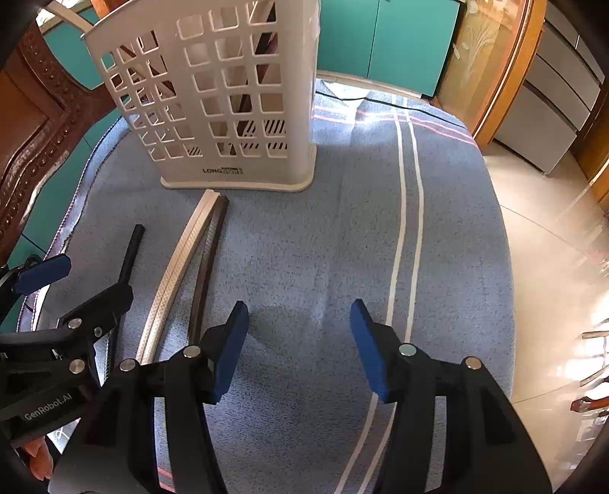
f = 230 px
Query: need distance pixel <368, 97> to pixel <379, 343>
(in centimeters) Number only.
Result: 23.3
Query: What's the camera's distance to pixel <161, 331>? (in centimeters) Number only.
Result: 11.8
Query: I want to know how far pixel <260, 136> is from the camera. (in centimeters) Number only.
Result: 12.5
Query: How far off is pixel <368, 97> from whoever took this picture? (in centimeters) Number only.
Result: 20.4
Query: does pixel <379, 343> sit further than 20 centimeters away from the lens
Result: no
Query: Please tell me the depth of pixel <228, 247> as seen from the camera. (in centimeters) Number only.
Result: 14.3
